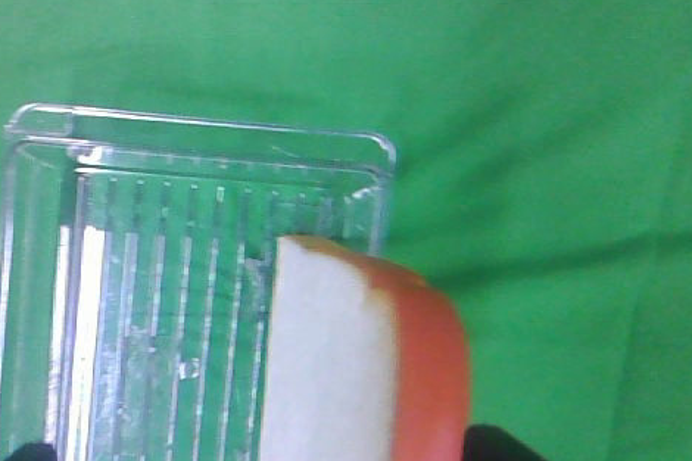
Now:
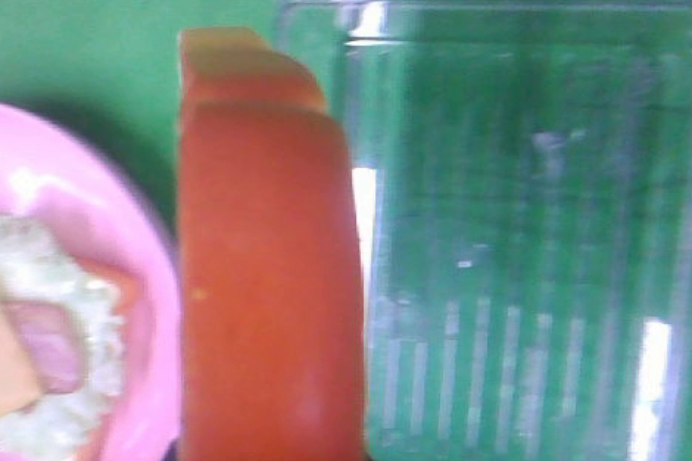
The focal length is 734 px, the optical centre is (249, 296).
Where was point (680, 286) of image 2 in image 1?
hidden
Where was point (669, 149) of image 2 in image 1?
hidden
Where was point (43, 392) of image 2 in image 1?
out of view
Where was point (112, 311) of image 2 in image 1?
out of view
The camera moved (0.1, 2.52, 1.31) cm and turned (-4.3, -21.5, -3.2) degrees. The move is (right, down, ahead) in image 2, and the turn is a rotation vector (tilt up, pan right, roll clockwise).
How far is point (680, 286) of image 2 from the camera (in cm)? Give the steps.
In image 1: hidden, so can't triangulate
Depth by eye ~ 26.0 cm
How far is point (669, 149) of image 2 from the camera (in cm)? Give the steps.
In image 1: hidden, so can't triangulate
Depth by eye ~ 25.5 cm
